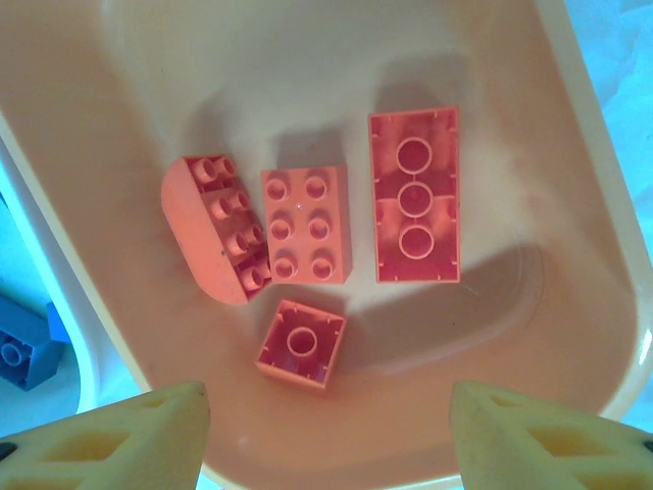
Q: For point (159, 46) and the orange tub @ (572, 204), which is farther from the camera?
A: point (159, 46)
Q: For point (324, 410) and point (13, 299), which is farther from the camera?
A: point (13, 299)
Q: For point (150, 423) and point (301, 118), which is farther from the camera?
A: point (301, 118)
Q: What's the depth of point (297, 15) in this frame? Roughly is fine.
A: 6 inches
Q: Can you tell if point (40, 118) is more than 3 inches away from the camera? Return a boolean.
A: true
